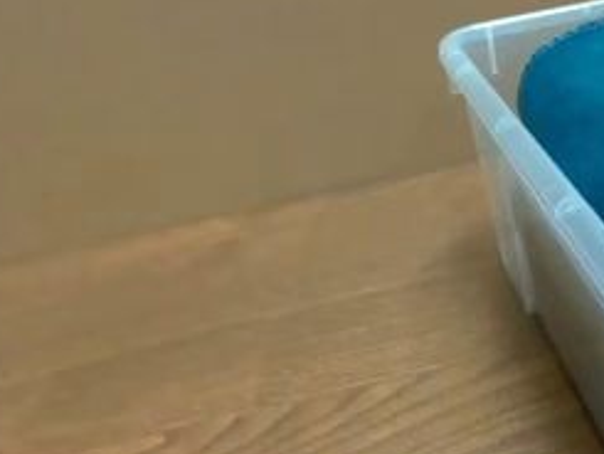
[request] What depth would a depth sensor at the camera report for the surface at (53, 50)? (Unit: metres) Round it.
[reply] 0.58 metres
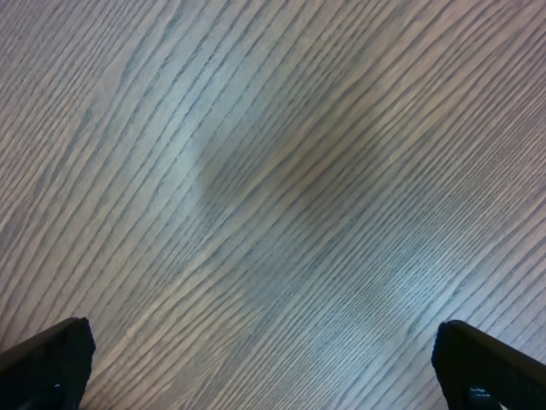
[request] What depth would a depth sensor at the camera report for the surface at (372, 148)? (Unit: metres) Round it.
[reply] 0.26 metres
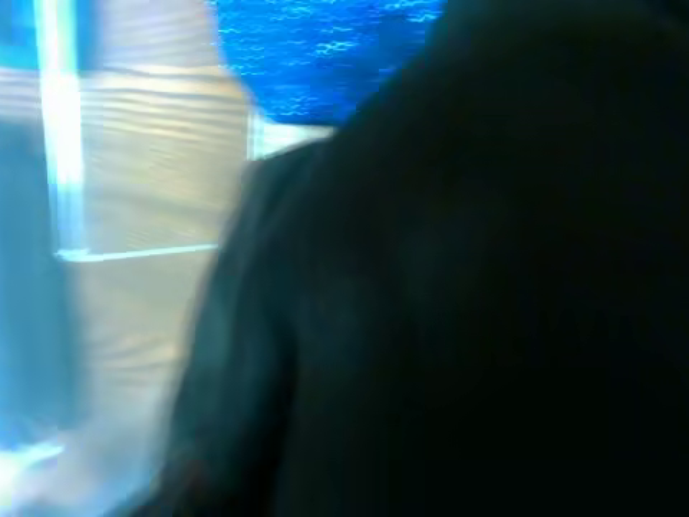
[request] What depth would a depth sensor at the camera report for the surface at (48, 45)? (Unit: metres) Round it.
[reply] 0.29 metres
